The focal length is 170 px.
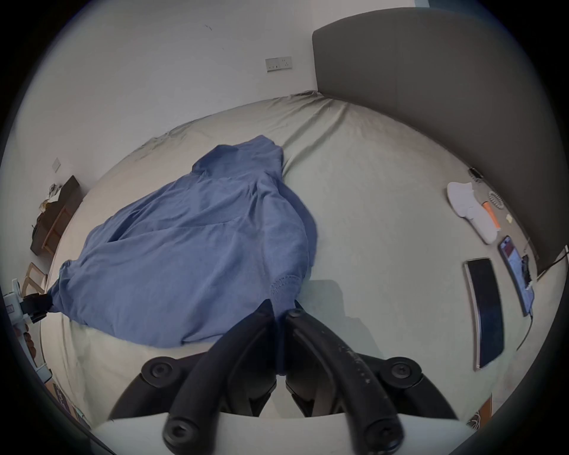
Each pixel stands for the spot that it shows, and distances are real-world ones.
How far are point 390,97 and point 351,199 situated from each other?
58.5 centimetres

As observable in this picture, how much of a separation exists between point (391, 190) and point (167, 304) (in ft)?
1.180

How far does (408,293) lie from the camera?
14.2 centimetres

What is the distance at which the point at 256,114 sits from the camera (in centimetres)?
64.4

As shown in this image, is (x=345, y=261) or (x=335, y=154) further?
(x=335, y=154)

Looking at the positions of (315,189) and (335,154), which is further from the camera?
(335,154)

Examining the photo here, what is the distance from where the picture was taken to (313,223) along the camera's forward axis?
0.218 m

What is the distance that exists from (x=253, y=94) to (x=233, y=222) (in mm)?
1126

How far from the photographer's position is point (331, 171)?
0.935ft

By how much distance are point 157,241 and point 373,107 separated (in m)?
0.874

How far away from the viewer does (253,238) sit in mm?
202

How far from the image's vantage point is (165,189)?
32.0 cm

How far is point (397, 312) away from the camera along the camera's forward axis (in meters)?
0.133

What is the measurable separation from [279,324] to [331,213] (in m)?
0.173

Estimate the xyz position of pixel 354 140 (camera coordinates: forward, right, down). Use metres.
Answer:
(0.361, 0.175, -0.217)

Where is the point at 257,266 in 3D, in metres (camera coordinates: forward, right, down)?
(0.179, -0.030, 0.042)

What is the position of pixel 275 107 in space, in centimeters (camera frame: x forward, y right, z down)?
(71.0, -4.8, -61.1)

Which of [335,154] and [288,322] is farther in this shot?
[335,154]

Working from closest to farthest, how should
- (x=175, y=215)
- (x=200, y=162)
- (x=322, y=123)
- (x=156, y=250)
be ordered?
(x=156, y=250), (x=175, y=215), (x=200, y=162), (x=322, y=123)

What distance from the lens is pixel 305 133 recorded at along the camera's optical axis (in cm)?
40.6

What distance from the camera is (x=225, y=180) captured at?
11.59 inches

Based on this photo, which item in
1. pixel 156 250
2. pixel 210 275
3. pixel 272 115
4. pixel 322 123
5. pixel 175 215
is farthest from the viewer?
pixel 272 115

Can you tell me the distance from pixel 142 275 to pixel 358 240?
30.2cm
